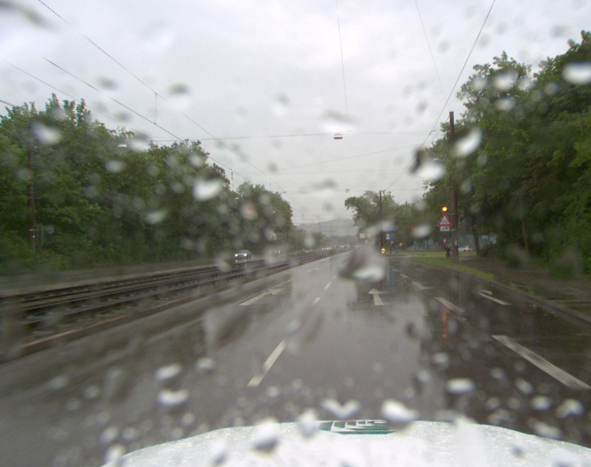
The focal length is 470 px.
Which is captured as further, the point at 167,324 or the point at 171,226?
the point at 171,226

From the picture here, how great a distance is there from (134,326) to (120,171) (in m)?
44.8

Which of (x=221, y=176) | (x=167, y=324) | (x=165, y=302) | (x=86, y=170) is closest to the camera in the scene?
(x=167, y=324)

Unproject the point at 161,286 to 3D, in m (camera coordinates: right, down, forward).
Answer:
(-4.78, 1.94, 17.90)

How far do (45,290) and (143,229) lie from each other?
3975 cm

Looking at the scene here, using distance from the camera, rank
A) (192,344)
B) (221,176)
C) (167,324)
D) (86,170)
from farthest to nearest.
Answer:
(221,176) > (86,170) > (167,324) > (192,344)

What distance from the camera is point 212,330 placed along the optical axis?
9070 mm

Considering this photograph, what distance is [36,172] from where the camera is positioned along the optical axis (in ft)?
147

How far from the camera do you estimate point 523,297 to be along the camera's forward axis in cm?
1349

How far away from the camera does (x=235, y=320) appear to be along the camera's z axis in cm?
1023

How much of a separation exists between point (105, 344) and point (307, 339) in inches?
138

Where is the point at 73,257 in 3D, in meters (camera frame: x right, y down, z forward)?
(-19.28, 2.16, 44.15)

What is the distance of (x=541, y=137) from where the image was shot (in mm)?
26987

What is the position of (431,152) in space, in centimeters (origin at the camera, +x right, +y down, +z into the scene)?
(1659, -961, 5469)

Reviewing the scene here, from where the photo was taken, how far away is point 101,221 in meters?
48.8

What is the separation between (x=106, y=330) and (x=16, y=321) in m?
2.72

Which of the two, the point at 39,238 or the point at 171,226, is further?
the point at 171,226

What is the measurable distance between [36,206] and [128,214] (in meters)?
12.6

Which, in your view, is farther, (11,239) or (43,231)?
(43,231)

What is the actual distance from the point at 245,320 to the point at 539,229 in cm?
2386

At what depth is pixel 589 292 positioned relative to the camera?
502 inches

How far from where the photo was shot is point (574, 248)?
20309 millimetres

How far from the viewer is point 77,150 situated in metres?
51.1
